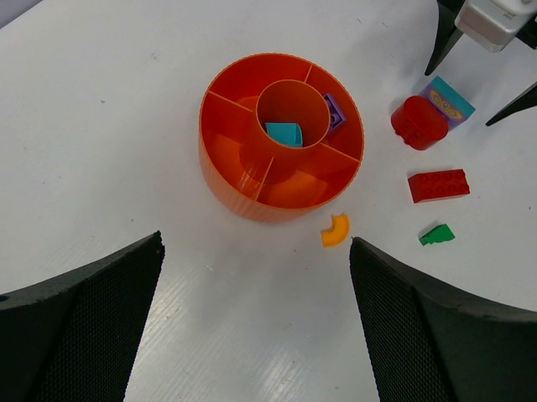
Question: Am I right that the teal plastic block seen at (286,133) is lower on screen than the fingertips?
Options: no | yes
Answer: no

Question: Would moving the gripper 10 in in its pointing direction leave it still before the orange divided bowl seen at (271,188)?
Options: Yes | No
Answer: No

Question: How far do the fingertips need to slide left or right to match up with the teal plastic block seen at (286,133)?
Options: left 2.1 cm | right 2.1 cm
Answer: right 2.1 cm

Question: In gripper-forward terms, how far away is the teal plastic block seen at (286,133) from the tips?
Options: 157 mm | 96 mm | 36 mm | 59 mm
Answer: 157 mm

